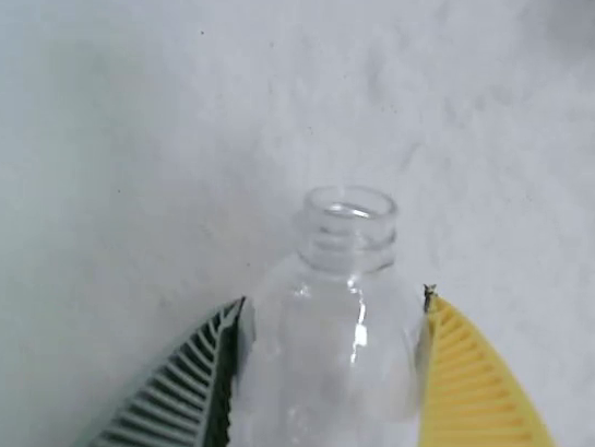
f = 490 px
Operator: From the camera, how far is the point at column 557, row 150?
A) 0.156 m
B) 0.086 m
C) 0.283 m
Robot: A
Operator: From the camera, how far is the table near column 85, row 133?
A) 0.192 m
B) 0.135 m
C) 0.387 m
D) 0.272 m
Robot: A
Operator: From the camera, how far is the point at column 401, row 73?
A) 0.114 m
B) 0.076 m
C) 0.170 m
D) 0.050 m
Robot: C
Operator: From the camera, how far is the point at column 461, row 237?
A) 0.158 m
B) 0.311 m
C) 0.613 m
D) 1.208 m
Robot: A
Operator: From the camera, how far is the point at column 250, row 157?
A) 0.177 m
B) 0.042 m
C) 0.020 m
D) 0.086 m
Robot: A
